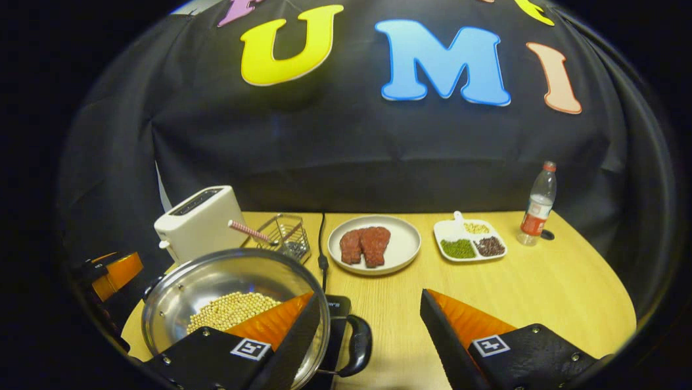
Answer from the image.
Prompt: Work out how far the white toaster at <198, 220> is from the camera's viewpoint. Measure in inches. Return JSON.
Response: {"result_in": 14.0}

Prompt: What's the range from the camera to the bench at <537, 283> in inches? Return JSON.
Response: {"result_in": 9.7}

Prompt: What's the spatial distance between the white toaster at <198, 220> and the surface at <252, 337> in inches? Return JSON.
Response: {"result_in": 15.3}

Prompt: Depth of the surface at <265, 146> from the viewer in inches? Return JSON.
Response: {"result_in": 21.9}

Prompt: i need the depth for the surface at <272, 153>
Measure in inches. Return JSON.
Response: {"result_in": 22.4}

